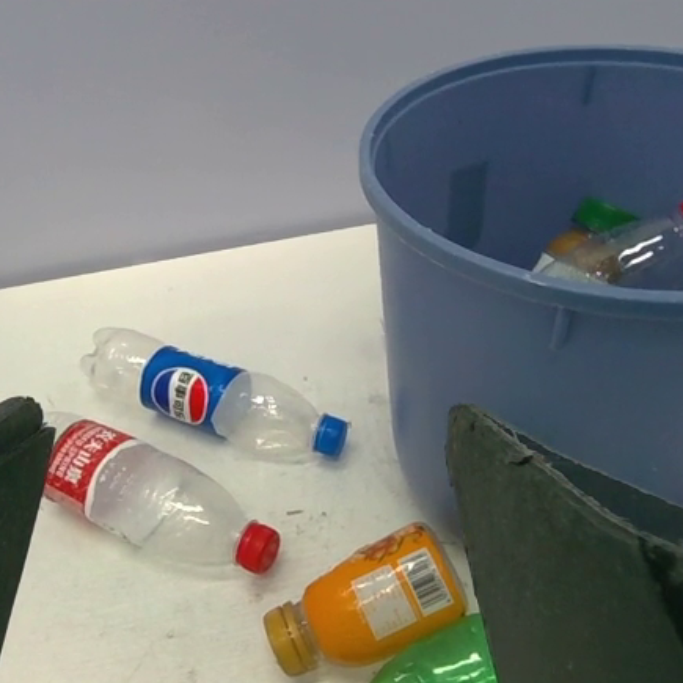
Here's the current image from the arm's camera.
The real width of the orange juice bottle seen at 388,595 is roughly 2.3 inches.
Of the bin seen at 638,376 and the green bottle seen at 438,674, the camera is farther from the green bottle.
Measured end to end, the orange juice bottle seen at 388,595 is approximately 4.6 inches.
